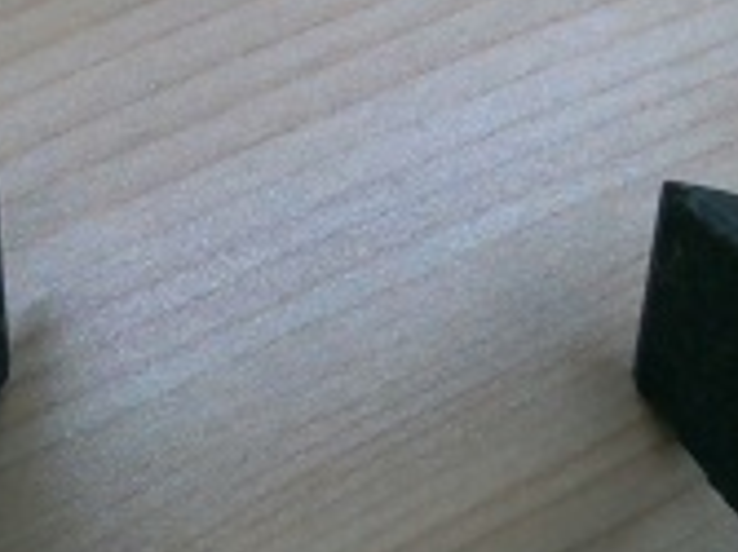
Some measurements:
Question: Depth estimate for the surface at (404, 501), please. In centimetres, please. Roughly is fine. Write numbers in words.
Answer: eleven centimetres

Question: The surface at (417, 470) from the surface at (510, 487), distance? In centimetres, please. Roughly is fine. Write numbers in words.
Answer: one centimetre

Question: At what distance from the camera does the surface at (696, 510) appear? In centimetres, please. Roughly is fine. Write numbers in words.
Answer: eleven centimetres

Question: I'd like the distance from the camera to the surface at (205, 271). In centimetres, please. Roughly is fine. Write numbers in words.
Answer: eleven centimetres

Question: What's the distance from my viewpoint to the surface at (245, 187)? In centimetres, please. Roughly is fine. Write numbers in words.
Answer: twelve centimetres

